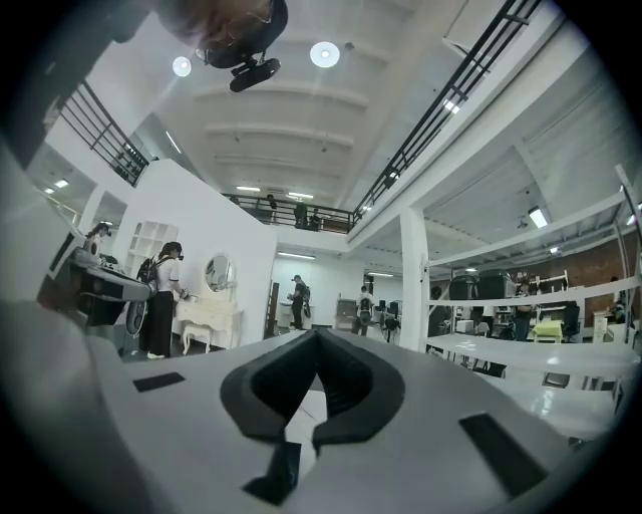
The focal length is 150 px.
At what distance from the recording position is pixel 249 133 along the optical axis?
14.462 ft

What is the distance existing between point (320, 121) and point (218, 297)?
5.628 metres

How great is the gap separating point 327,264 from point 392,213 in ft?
11.218

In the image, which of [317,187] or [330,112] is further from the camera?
[317,187]

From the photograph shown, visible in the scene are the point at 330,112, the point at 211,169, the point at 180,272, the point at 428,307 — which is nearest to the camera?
the point at 428,307

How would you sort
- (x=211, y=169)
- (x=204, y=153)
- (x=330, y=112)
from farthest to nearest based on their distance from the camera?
1. (x=211, y=169)
2. (x=204, y=153)
3. (x=330, y=112)

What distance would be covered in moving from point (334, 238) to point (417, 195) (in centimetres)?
275.7

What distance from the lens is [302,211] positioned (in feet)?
14.807

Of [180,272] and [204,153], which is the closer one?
[180,272]

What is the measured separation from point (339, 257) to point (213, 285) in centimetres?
416.0

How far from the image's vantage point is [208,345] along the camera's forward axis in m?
1.721

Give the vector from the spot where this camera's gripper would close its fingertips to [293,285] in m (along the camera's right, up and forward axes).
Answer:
(-0.805, -1.084, 4.908)

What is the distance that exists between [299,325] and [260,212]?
11.518 ft

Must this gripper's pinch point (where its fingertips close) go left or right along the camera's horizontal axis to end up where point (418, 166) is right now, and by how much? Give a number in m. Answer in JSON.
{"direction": "right", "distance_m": 1.229}

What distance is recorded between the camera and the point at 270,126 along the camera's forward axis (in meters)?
4.227

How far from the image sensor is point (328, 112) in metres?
3.750

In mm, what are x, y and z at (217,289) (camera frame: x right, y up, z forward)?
(-1579, -593, 2097)

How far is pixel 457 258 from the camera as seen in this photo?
1162 millimetres

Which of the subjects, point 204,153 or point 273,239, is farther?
point 204,153

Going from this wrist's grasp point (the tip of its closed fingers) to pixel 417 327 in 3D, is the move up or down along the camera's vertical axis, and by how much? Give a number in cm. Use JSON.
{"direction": "down", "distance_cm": 80.5}

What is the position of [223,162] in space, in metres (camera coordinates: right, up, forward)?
(-4.302, 4.115, 5.662)

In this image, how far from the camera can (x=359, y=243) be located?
3.450 m

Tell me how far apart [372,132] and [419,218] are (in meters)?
3.170

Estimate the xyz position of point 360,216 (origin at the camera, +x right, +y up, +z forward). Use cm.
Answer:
(130.9, 108.2, 441.1)

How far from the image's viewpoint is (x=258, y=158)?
18.270 feet

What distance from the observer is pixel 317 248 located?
4.187 meters

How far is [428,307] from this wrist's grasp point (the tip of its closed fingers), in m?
1.978
